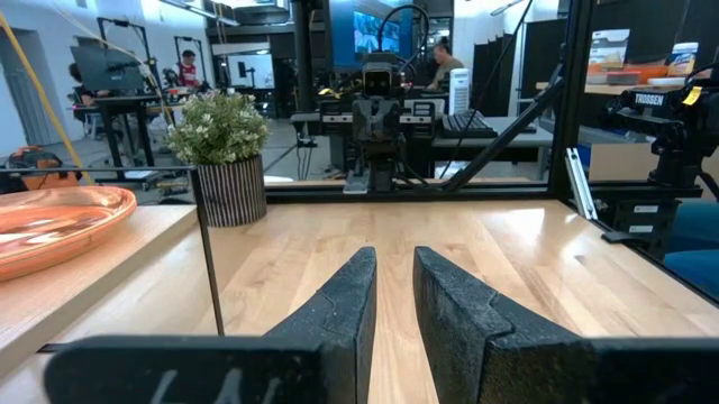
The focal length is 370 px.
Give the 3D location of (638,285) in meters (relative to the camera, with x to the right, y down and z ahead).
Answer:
(0.338, 0.098, 0.441)

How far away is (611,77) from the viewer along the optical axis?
2.113 metres

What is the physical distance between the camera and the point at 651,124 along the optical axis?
752 mm

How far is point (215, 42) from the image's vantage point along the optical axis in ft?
15.043

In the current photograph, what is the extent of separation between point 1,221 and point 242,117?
403 millimetres

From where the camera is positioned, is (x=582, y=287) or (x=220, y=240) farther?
(x=220, y=240)

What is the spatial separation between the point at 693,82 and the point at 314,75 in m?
0.949

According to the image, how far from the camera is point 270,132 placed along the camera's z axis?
703 millimetres

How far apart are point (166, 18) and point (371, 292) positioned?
5575mm

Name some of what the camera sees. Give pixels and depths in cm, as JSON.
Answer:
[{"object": "pot", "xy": [230, 192], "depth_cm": 64.9}, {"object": "orange plate", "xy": [51, 225], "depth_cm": 26.2}]

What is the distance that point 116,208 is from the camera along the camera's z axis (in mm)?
280

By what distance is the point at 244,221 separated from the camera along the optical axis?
0.678 m

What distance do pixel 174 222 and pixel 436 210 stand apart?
525mm

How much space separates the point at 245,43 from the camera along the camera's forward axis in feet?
14.508

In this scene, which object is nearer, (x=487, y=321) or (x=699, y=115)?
(x=487, y=321)

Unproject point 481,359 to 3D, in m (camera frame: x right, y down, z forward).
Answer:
(0.020, 0.026, 0.060)

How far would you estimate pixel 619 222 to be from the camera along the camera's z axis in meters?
0.755
